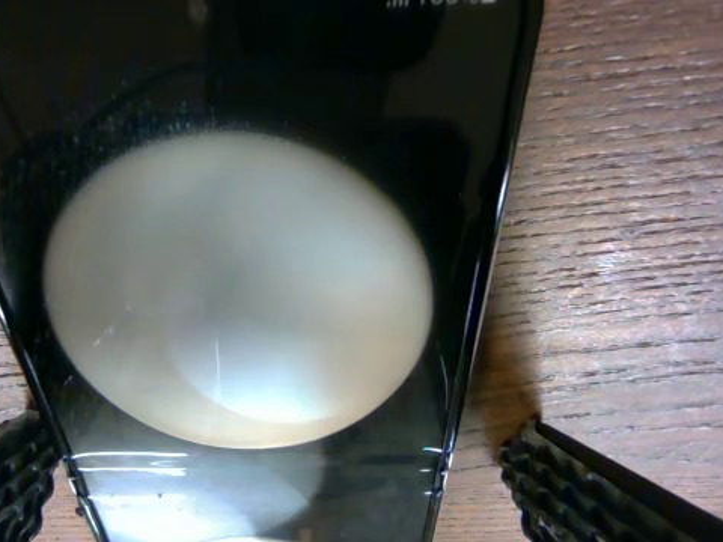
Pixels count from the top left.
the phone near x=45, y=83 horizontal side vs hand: left
